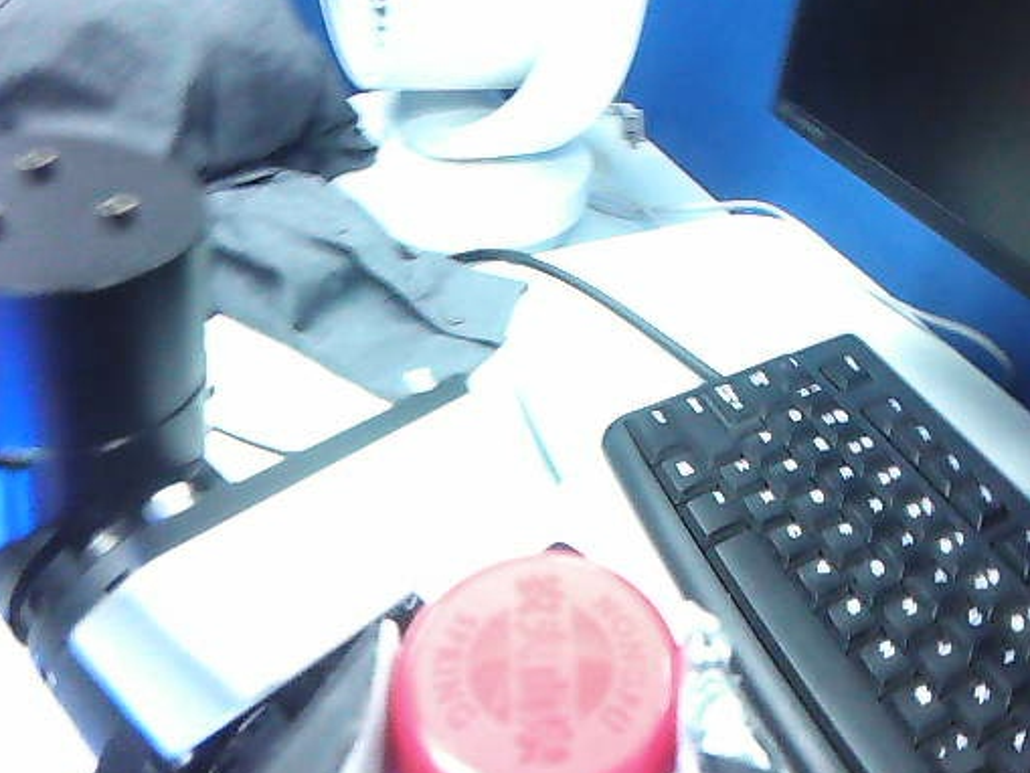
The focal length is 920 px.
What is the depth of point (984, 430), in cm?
45.7
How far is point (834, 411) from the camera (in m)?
0.406
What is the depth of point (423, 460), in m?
0.153
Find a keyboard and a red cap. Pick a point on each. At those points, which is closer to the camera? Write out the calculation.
Keyboard: at (927, 632), depth ≈ 32.9 cm
Red cap: at (537, 674), depth ≈ 9.0 cm
Comparison: 9.0 < 32.9
Closer: red cap
